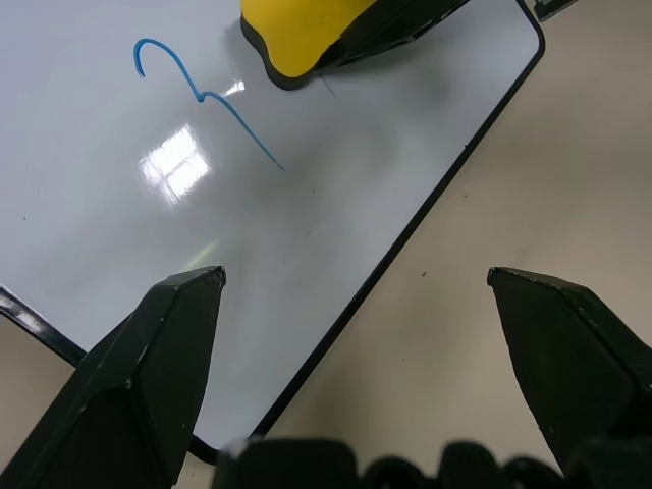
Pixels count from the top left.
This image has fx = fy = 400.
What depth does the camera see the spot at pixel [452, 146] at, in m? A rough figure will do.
0.20
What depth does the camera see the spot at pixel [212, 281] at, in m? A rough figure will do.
0.09
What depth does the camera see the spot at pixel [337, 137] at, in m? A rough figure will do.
0.18
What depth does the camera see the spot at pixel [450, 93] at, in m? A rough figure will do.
0.20
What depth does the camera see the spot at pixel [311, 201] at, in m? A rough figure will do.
0.17
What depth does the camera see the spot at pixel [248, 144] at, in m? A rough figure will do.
0.16
